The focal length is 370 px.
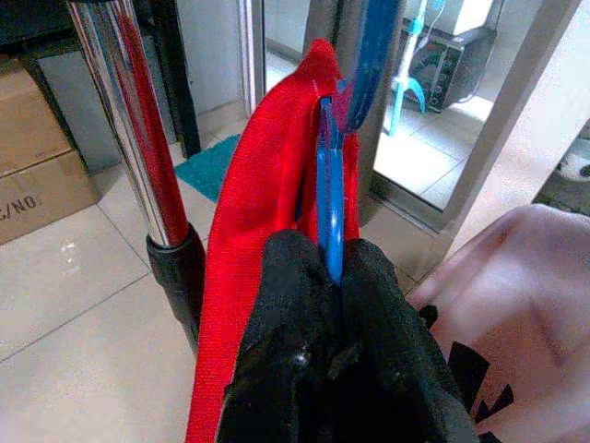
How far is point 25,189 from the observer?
1135 millimetres

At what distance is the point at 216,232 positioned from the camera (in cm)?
14.4

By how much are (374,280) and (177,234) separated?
6.82 inches

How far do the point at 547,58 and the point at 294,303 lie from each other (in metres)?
0.485

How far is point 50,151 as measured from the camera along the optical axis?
1.119m

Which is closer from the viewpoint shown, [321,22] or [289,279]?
[289,279]

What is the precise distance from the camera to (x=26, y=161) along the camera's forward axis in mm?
1093

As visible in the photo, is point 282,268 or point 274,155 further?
point 274,155

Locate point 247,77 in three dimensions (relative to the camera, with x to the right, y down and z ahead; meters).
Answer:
(-0.180, -0.553, 1.485)

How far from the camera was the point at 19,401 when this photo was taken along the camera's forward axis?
845 millimetres

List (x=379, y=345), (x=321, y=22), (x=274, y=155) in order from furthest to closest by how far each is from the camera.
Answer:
1. (x=321, y=22)
2. (x=274, y=155)
3. (x=379, y=345)

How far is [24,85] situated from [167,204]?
1096 mm

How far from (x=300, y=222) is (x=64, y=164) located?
1.264m

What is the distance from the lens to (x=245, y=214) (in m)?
0.138

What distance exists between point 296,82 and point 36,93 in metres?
1.169

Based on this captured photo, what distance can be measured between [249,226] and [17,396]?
1018 millimetres

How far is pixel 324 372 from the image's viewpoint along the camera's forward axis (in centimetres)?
6.1

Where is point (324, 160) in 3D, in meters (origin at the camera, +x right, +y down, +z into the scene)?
(0.009, -0.016, 0.105)

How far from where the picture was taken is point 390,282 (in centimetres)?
7.5

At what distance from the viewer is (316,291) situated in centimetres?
7.1

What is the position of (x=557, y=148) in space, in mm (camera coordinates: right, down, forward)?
(318, -83, 451)

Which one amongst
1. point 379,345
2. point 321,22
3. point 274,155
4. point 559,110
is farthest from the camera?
point 321,22

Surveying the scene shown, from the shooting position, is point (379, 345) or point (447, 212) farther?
point (447, 212)
